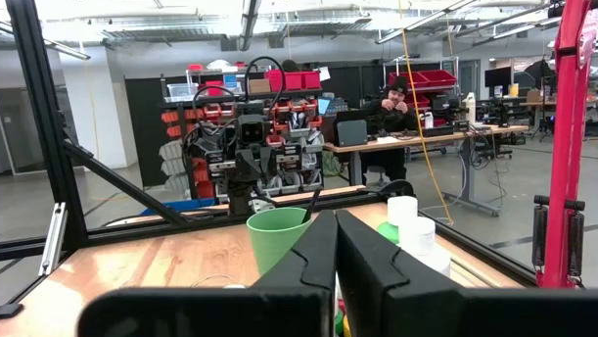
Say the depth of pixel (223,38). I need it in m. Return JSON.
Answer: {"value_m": 4.80}
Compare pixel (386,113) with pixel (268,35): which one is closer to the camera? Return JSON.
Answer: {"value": "pixel (386,113)"}
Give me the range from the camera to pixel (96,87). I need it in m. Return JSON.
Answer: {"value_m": 4.53}
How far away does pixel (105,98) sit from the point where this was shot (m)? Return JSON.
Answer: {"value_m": 4.56}
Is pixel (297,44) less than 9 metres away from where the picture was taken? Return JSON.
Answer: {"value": true}
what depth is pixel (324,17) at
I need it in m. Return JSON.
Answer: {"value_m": 4.57}
